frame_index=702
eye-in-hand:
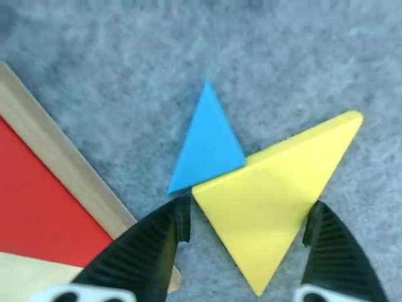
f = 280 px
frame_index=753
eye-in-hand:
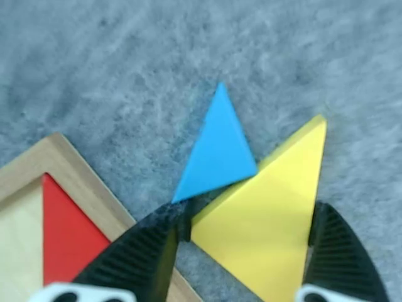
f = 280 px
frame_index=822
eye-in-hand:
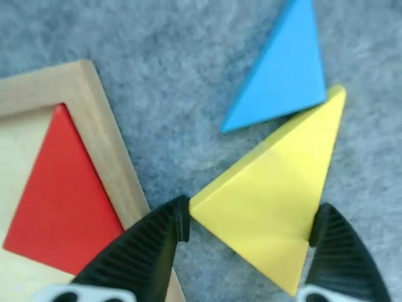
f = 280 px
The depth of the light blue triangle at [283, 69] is eight centimetres.
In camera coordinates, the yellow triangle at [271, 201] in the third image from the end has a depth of eleven centimetres.
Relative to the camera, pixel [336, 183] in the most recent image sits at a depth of eleven centimetres.
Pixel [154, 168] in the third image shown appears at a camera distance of eleven centimetres.
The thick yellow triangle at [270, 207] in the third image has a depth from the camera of eleven centimetres.
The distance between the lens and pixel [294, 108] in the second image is ten centimetres.
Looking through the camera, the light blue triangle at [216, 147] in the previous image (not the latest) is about ten centimetres away.
